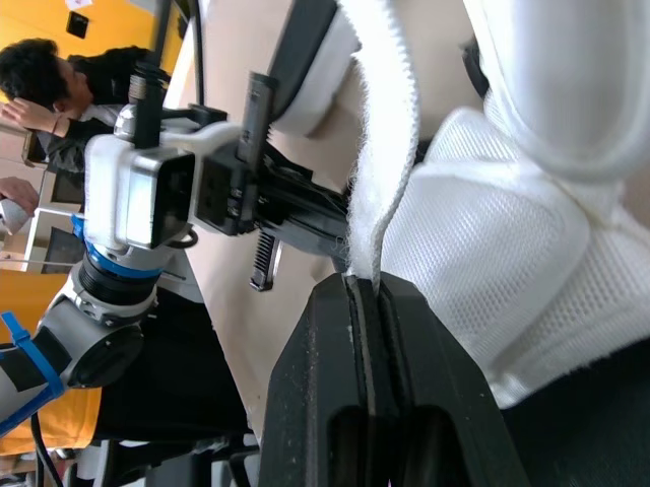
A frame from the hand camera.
Q1. What depth would a depth sensor at the camera report for the spot at pixel (x=252, y=337) (centimeters)?
A1. 30.0cm

Q2. The spot at pixel (x=224, y=296) and the spot at pixel (x=476, y=200): distance (centimeters)?
A2. 27.4cm

Q3. Report the depth difference of the spot at pixel (x=224, y=296) with respect to the spot at pixel (x=476, y=200). Use centimeters.
A3. 22.8cm

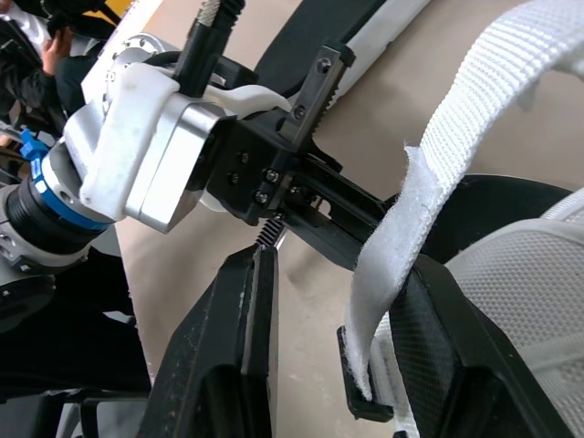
Q4. What depth would a depth sensor at the camera report for the spot at pixel (x=188, y=144) (centimeters)?
A4. 10.4cm

Q5. The spot at pixel (x=425, y=355) and the spot at pixel (x=292, y=130): distance (centimeters)?
A5. 10.6cm

Q6. Report the depth difference of the spot at pixel (x=288, y=30) with respect to the spot at pixel (x=341, y=62). Use centimeters.
A6. 12.4cm

